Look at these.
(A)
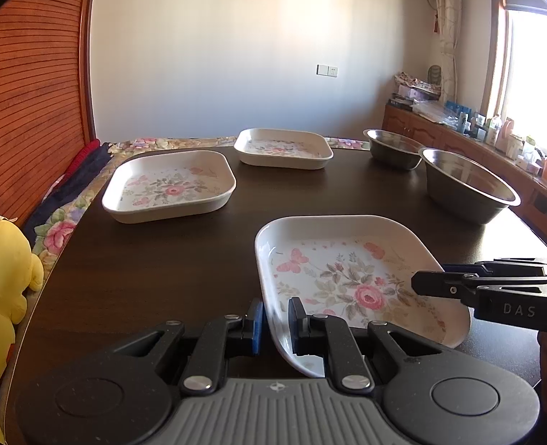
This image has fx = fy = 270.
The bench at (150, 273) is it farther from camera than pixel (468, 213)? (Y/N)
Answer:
N.
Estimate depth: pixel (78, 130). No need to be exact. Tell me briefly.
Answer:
It's roughly 34 inches from the lens.
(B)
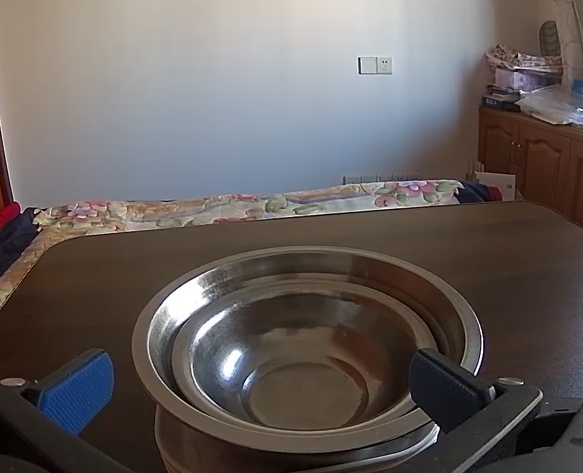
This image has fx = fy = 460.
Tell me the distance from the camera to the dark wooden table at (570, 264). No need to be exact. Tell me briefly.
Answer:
Looks like 17 inches.
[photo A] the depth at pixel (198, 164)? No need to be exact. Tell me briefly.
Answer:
Its depth is about 14 inches.
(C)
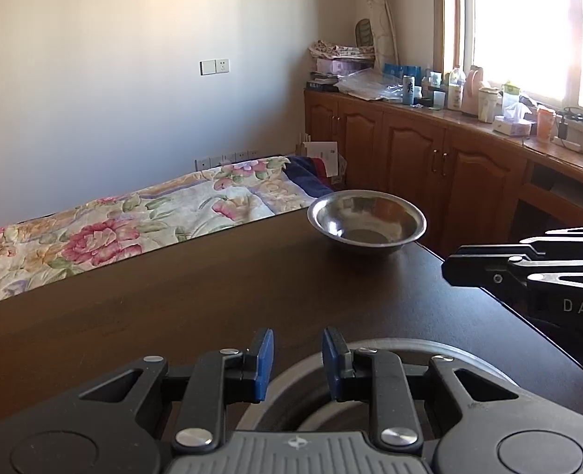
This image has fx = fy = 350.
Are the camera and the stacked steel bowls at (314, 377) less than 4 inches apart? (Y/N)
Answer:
N.
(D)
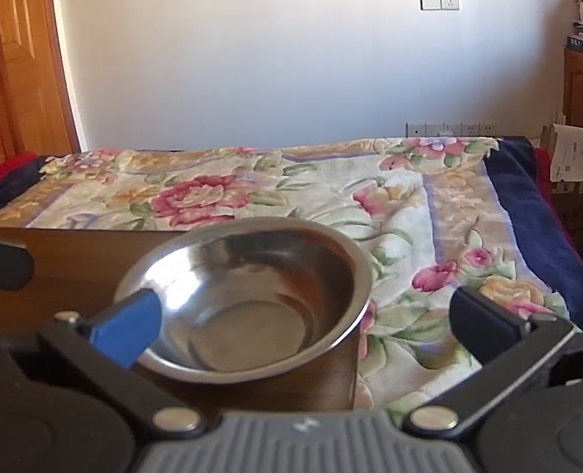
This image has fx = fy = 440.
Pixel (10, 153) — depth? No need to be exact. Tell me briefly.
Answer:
Roughly 47 inches.
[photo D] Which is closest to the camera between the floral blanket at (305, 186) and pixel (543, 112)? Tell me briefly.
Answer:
The floral blanket at (305, 186) is closer.
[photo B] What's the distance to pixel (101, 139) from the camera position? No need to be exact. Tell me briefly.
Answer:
That's 82 inches.
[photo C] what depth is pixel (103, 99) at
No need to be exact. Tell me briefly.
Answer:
63 inches or so.
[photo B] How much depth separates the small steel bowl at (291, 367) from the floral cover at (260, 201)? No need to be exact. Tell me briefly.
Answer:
Roughly 48 inches farther from the camera.
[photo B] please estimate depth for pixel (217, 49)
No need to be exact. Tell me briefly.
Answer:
Somewhere near 80 inches.
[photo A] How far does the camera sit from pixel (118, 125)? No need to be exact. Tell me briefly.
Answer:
About 71 inches.
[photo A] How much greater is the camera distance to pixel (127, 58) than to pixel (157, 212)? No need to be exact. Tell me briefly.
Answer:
51 inches, approximately.
